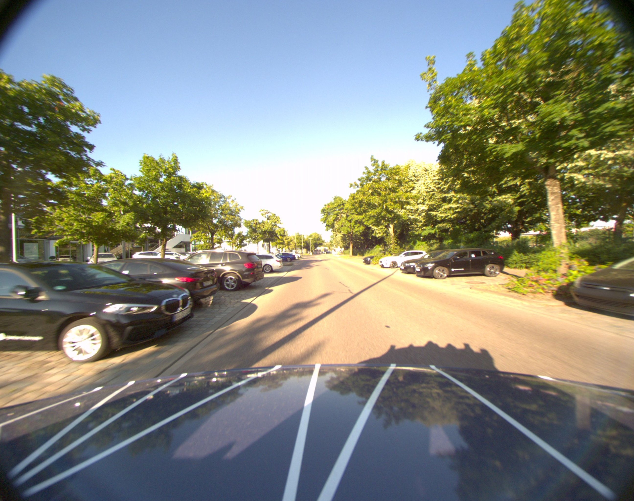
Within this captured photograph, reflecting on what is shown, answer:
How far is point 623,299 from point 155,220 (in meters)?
17.9

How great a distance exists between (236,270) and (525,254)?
55.8 feet

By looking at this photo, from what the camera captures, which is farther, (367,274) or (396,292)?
(367,274)

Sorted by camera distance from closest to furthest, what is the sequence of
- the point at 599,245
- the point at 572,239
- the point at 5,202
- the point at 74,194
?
the point at 5,202, the point at 599,245, the point at 572,239, the point at 74,194

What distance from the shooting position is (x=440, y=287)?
995cm

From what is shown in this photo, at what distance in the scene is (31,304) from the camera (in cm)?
318

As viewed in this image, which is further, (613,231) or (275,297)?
(613,231)

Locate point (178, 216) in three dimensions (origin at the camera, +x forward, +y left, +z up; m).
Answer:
(14.37, 9.01, 2.36)

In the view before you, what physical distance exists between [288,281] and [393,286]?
576 centimetres

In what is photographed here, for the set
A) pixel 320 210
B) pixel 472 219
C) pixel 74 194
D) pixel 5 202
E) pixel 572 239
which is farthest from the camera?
pixel 320 210

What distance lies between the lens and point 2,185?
6441mm

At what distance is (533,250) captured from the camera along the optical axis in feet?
42.7

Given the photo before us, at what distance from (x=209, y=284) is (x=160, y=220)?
32.1ft

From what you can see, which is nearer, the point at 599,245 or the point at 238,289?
the point at 238,289

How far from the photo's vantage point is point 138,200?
13284 mm

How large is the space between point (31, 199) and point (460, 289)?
15.6 metres

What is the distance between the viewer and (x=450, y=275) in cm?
1154

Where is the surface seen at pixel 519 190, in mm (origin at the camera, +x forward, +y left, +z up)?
(16523, -14939, 4624)

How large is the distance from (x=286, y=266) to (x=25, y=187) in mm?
18969

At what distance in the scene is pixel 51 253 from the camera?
25122 millimetres

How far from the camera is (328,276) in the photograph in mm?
14642

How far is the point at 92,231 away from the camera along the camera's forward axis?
1404 centimetres

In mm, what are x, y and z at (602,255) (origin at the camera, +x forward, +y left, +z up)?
(9912, -12641, -123)
